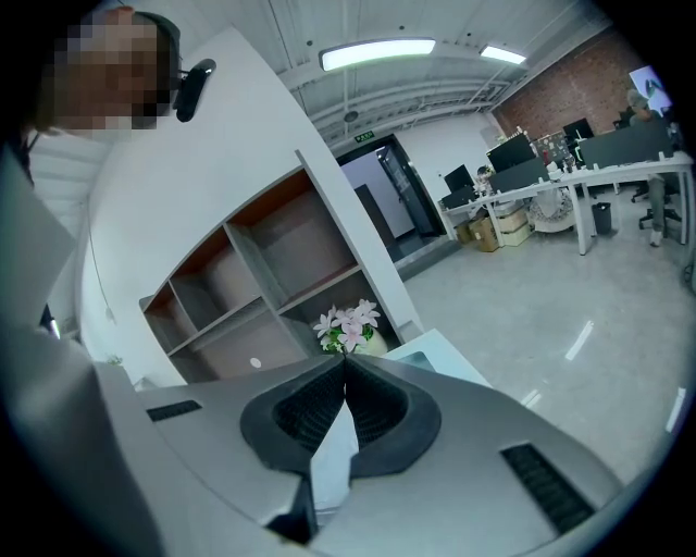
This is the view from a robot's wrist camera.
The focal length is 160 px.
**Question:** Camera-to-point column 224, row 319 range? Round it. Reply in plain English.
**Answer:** The picture puts point column 224, row 319 at a depth of 40 centimeters.

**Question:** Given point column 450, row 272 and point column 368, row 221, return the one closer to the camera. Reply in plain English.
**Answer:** Measured from the camera, the closer of point column 450, row 272 and point column 368, row 221 is point column 368, row 221.

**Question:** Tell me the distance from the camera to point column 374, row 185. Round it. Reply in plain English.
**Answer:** The range from the camera to point column 374, row 185 is 322 centimeters.

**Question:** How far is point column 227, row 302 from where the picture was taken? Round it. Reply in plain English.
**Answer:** Point column 227, row 302 lies at roughly 53 centimeters from the camera.

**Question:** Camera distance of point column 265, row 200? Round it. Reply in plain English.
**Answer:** The distance between the lens and point column 265, row 200 is 39 centimeters.

